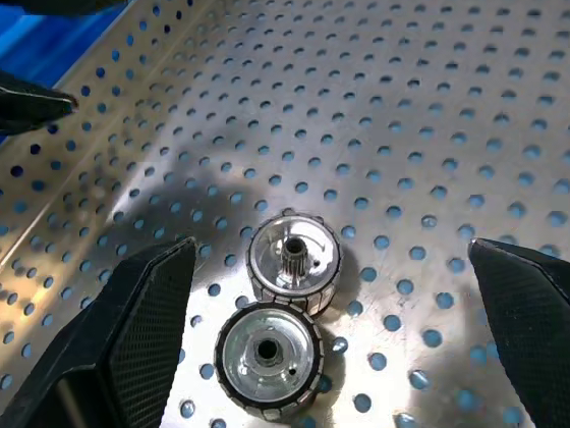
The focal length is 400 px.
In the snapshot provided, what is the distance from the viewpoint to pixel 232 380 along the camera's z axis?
13.2 cm

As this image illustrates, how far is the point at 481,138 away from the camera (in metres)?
0.181

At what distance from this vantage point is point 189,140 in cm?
22.9

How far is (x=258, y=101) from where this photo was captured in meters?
0.230

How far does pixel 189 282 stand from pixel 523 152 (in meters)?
0.153

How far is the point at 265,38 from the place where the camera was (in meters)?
0.258

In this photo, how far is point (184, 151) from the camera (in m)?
0.225

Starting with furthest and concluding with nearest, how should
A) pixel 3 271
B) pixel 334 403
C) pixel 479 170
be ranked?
pixel 3 271, pixel 479 170, pixel 334 403

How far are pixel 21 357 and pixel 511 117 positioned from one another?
252mm

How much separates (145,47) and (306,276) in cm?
20.4

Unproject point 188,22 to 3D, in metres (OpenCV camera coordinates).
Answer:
(-0.069, -0.138, 0.287)

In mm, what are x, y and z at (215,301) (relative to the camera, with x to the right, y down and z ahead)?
(-30, 38, 176)

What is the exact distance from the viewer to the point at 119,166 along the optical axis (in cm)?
23.1

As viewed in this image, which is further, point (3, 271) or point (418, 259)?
point (3, 271)

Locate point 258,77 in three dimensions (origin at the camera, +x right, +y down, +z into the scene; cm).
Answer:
(-1.6, -8.1, 24.0)

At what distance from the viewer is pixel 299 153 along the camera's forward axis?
0.204 metres

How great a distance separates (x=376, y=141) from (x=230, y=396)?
0.131m

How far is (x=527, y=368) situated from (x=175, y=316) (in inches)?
2.83

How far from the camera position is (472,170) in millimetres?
174

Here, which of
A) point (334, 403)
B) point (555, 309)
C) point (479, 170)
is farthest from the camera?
point (479, 170)

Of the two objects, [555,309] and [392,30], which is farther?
[392,30]

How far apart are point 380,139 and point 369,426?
12.5 cm

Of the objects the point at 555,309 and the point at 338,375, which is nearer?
the point at 555,309
